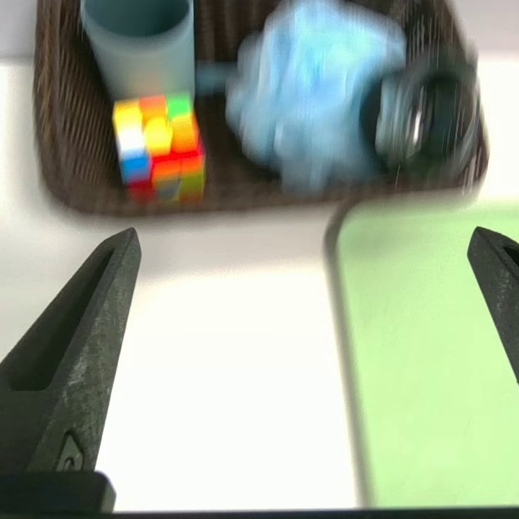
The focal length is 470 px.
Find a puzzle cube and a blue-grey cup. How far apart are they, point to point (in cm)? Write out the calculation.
Puzzle cube: at (158, 139), depth ≈ 34.0 cm
Blue-grey cup: at (138, 29), depth ≈ 35.6 cm
Gap in the image plane ≈ 9.1 cm
Depth gap = 35.6 − 34.0 = 1.6 cm
Total distance = √(gap in the image plane² + depth gap²) = √(9.1² + 1.6²) = 9.2 cm
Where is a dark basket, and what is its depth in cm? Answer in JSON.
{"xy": [74, 134], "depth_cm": 31.8}
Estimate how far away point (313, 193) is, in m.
0.31
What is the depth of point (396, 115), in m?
0.32
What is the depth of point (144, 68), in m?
0.33
